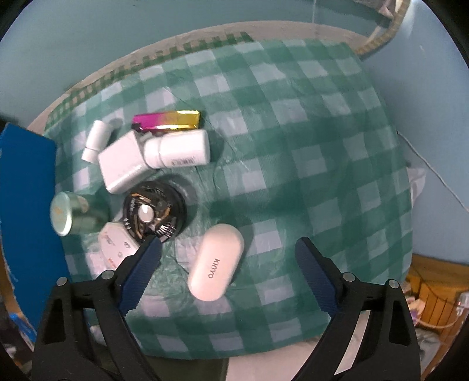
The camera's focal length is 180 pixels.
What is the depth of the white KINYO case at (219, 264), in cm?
15.1
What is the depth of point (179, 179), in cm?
17.7
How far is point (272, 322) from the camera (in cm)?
15.7
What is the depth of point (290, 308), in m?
0.157
